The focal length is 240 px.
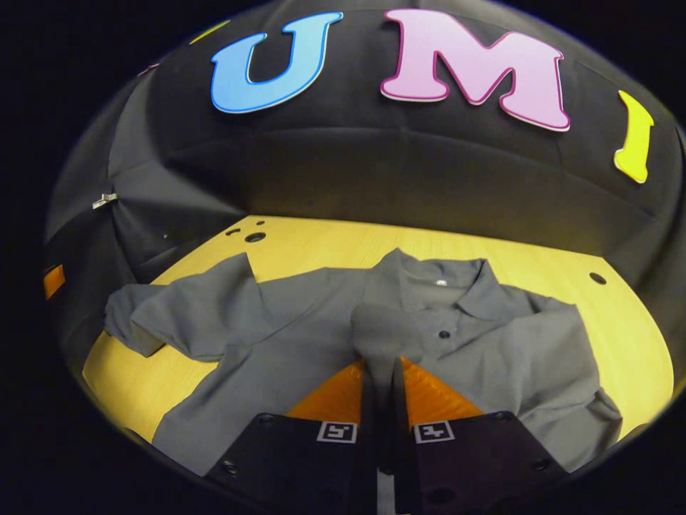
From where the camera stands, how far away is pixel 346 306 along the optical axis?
30.7 centimetres

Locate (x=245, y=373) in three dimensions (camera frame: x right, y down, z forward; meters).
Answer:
(-0.115, 0.143, 0.209)

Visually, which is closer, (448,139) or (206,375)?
(206,375)

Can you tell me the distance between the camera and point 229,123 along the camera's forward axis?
1.294ft

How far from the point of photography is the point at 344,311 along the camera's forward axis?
298 mm

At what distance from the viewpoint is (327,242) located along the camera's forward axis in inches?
19.44

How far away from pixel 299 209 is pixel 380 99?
0.363 m

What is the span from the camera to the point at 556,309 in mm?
219

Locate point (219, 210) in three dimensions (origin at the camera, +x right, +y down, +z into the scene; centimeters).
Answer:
(-38.1, -16.1, 61.7)

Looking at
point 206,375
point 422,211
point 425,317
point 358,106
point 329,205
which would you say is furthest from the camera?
point 329,205

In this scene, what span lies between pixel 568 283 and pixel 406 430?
0.492m

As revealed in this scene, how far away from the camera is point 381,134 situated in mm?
371

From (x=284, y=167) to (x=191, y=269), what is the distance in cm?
32.7

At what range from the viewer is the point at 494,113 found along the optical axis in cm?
26.0

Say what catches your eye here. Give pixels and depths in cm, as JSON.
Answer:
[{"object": "yellow wooden table", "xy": [319, 247], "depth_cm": 47.5}, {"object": "grey shirt", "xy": [491, 344], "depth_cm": 20.2}]

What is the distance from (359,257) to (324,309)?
0.159 metres

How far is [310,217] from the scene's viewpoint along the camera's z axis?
59.8 centimetres

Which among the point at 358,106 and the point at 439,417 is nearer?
the point at 439,417
